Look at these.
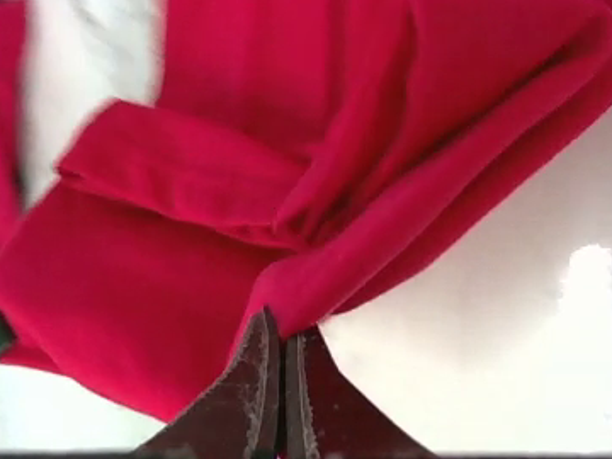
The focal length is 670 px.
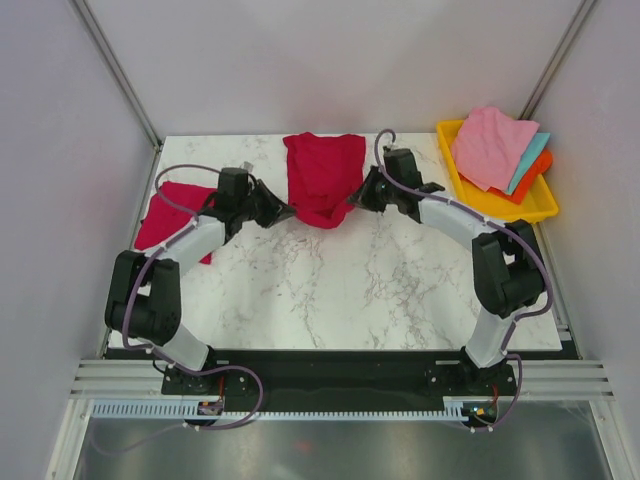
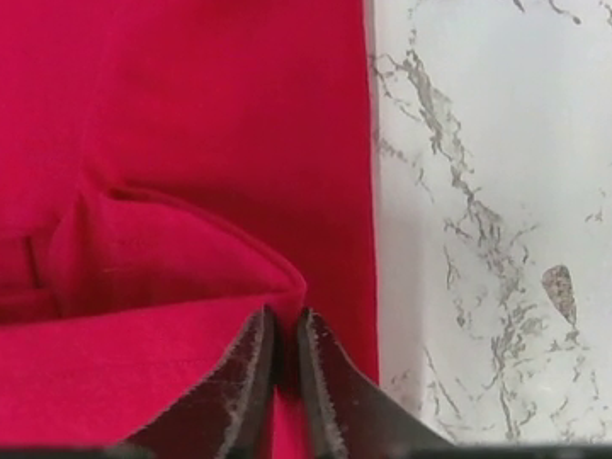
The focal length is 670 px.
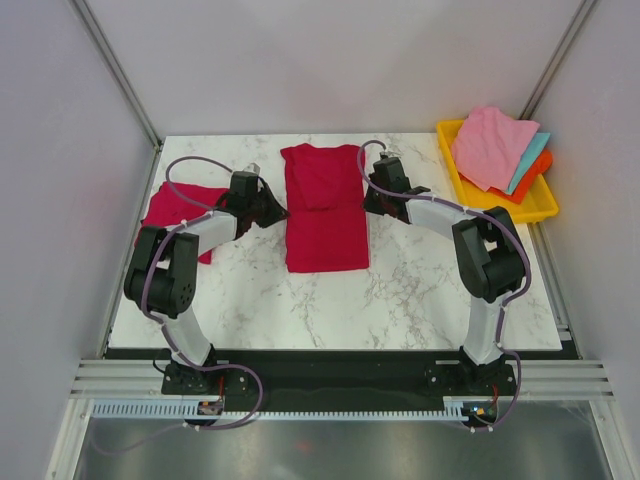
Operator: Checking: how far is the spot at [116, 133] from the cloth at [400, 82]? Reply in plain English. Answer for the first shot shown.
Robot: About 120 mm, straight-line.
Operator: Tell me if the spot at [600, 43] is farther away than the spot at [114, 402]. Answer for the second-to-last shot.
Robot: no
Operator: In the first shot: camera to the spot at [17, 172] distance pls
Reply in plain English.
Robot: 454 mm or so.
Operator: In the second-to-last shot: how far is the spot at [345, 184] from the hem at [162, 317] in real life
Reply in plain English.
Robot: Best guess: 64 mm.
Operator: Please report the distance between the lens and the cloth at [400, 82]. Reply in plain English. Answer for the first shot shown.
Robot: Approximately 196 mm.
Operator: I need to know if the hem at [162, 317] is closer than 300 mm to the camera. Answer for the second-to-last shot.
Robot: yes
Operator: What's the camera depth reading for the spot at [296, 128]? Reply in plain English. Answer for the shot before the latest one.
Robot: That's 183 mm.
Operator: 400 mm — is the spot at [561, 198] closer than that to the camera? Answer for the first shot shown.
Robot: yes
